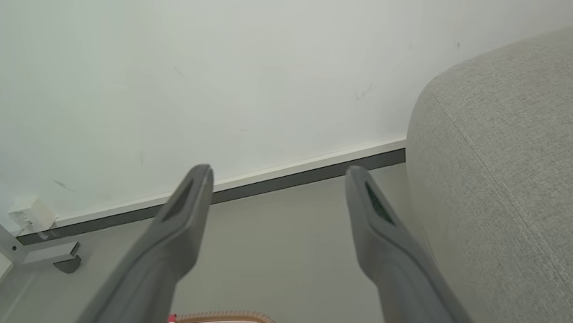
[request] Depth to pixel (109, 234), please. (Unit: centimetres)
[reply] 97.3cm.
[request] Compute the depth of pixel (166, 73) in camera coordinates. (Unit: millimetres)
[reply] 714mm.
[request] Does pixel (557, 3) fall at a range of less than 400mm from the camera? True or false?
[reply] False.
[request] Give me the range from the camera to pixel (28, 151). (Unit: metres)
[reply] 0.856m.
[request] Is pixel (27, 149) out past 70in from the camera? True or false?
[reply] False.
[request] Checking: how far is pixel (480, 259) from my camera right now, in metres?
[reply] 0.283m.
